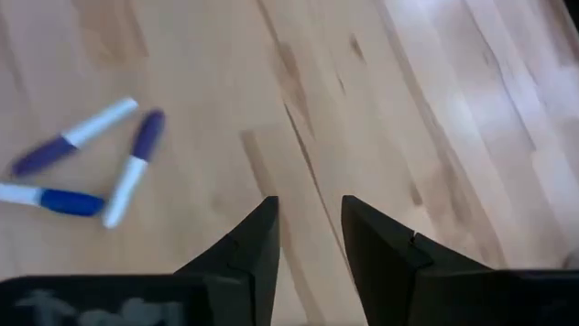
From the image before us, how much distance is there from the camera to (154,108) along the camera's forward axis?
0.23 m

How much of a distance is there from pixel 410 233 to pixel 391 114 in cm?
21.3

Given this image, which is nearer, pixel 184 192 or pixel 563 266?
pixel 184 192

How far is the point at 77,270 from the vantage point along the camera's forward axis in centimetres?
19.9

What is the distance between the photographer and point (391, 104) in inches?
10.66

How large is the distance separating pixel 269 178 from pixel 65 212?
0.14m

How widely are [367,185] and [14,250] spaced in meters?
0.26

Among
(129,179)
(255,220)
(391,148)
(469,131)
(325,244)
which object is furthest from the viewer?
(469,131)

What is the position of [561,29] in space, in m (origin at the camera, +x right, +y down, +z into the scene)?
(0.305, -0.149, 0.332)

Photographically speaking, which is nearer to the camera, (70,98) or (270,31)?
(70,98)

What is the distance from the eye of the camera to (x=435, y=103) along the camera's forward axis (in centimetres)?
28.2

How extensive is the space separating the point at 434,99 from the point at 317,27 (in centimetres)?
12.9

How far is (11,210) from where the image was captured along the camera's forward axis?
0.20 m

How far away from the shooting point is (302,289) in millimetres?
229

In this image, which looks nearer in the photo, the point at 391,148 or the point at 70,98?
the point at 70,98

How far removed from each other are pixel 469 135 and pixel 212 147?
0.784 ft

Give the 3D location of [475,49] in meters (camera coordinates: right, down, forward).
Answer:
(0.189, -0.116, 0.302)

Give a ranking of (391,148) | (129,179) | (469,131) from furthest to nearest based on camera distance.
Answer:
(469,131) > (391,148) > (129,179)

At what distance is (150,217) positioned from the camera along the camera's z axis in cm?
21.3

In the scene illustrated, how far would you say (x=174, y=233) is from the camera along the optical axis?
215 millimetres

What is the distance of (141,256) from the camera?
20.8 centimetres

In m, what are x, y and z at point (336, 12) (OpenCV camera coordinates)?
(0.043, -0.139, 0.273)

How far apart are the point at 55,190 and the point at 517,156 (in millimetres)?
394
